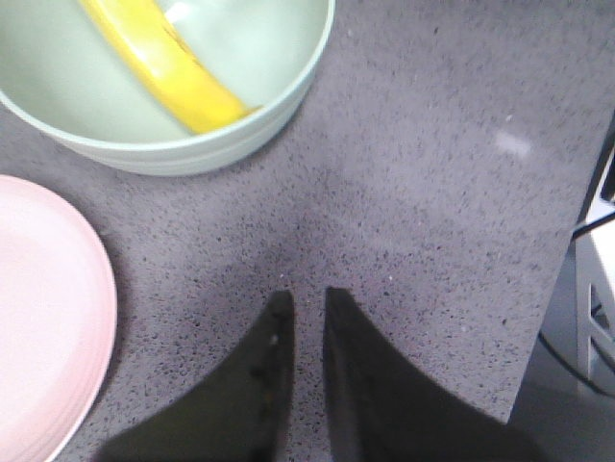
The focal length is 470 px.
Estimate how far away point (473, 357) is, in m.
0.28
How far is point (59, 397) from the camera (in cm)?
25.9
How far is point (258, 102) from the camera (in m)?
0.34
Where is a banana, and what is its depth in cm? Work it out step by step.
Position in the image: (168, 67)
Edges: (140, 82), (183, 40)
Size in pixels = sqrt((183 - 140)**2 + (82 - 40)**2) = 60 px
True size ~ 3.9 cm
Distance = focal length * true size / size in pixels = 470 * 3.9 / 60 = 30.6 cm
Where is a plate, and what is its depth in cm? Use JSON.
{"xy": [48, 319], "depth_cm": 28.1}
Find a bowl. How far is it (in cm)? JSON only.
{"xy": [280, 107], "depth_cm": 24.4}
